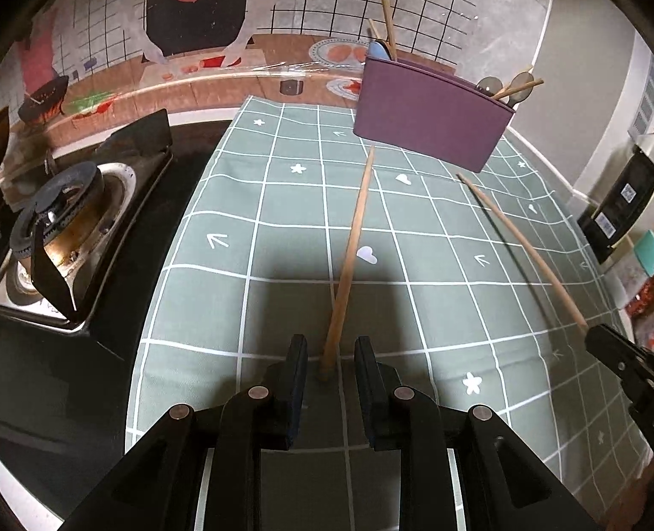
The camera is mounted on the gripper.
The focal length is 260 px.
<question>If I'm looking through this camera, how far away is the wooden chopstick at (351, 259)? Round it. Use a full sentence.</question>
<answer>Along the camera's viewing axis, the wooden chopstick at (351, 259) is 17 cm out.</answer>
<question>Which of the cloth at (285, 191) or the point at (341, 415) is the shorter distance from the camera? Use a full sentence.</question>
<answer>In the depth comparison of the cloth at (285, 191) and the point at (341, 415), the closer one is the point at (341, 415).</answer>
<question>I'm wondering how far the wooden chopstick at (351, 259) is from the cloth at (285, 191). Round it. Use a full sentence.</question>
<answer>A string stretched from the cloth at (285, 191) to the wooden chopstick at (351, 259) would measure 8 cm.</answer>
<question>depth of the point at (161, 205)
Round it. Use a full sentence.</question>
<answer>Along the camera's viewing axis, the point at (161, 205) is 17 cm out.</answer>
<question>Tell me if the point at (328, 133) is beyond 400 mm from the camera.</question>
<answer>no</answer>
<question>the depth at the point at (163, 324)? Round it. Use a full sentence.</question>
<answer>The point at (163, 324) has a depth from the camera of 11 cm.</answer>
